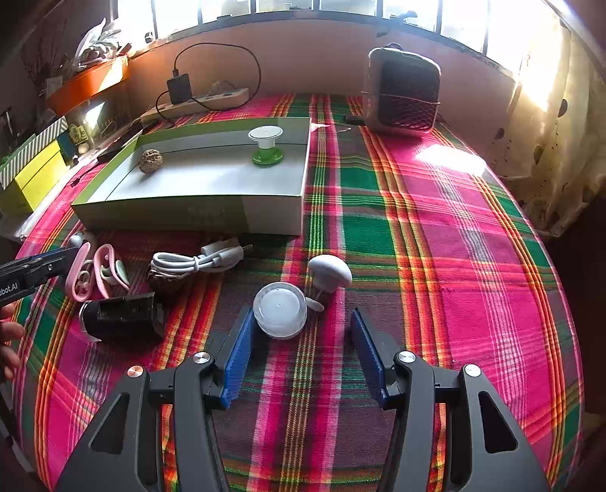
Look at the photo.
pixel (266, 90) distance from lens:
0.454m
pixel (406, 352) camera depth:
0.077m
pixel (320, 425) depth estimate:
0.091m
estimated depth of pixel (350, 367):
0.110m
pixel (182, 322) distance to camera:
0.124m
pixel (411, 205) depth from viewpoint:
0.186m
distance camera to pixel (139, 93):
0.422m
